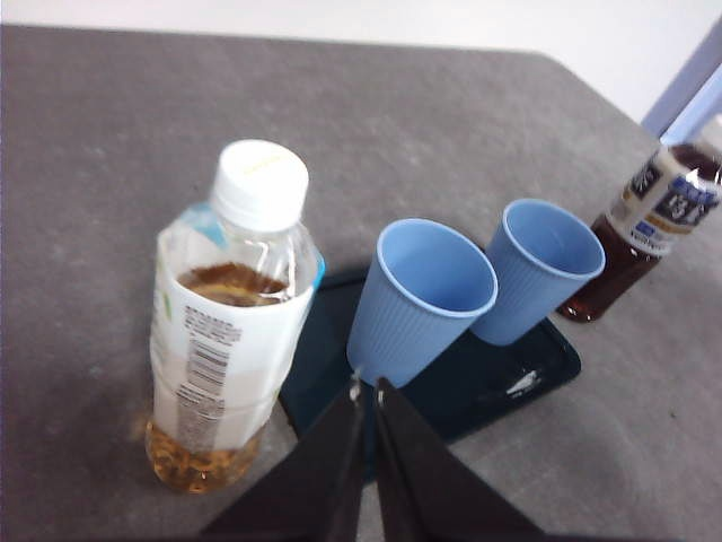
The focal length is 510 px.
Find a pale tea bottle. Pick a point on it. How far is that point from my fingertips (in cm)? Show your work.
Where the fingertips would meet: pixel (373, 395), depth ~ 12.3 cm
Pale tea bottle: pixel (231, 317), depth ~ 18.2 cm
Forward = object depth - fingertip depth = 18.2 - 12.3 = 5.9 cm
Right of the fingertips ~ -5.0 cm
Down from the fingertips ~ -1.3 cm
Distance = sqrt(forward**2 + right**2 + down**2) = sqrt(5.9**2 + (-5.0)**2 + (-1.3)**2) = 7.8 cm
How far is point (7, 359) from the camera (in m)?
0.31
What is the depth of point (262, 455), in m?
0.32
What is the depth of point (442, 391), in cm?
39.5
